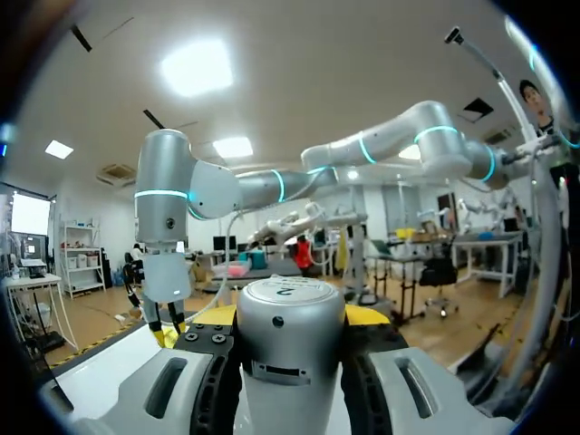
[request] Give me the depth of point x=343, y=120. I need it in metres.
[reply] 2.465 metres
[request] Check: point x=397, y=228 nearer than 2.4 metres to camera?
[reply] no
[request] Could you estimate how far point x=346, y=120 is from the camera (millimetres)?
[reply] 2499 millimetres
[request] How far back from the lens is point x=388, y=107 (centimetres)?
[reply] 206.2 centimetres
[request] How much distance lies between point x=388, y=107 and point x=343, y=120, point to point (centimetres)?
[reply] 70.1 centimetres
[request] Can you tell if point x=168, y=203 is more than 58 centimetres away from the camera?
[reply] no
